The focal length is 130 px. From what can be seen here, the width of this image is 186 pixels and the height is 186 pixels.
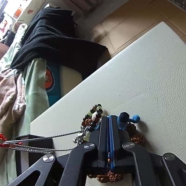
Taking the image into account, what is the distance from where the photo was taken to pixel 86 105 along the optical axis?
22.8 centimetres

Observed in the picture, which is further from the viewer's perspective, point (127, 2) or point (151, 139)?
point (127, 2)

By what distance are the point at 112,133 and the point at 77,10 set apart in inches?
58.76

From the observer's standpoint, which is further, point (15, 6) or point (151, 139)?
point (15, 6)

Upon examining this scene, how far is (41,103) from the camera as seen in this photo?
47.9cm

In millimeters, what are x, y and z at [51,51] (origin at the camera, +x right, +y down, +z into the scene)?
(-222, -213, 639)

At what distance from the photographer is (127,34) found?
0.813m

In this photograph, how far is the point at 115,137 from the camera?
8.7 centimetres

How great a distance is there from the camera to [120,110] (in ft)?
0.579

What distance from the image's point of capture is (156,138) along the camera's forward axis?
0.130m

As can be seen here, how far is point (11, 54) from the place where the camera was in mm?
992

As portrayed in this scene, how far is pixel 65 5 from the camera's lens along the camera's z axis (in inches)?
47.14

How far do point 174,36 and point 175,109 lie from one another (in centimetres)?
9.9

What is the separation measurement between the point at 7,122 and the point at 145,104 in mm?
540

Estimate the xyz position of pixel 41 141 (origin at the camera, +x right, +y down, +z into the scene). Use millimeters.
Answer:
(-112, 103, 250)

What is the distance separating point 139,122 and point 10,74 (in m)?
0.646

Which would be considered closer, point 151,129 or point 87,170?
point 87,170

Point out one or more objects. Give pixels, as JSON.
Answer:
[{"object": "silver chain", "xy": [46, 137]}, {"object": "blue cord bracelet", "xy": [125, 120]}]
